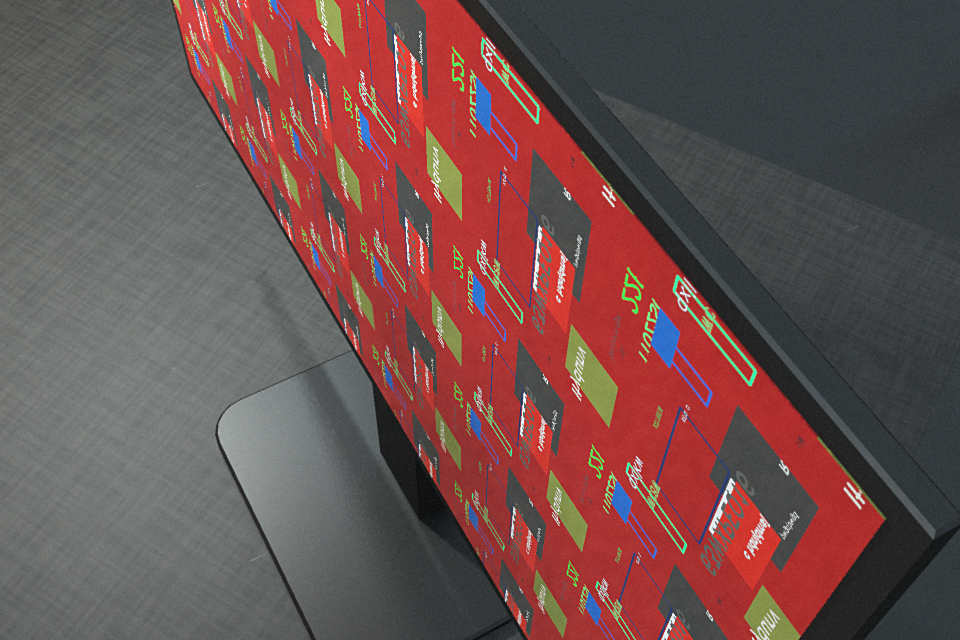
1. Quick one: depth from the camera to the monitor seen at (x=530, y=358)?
Approx. 361 mm
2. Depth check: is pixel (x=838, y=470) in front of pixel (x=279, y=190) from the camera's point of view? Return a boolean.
True
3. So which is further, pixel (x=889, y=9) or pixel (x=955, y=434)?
Pixel (x=889, y=9)
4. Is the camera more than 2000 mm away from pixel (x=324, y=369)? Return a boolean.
False
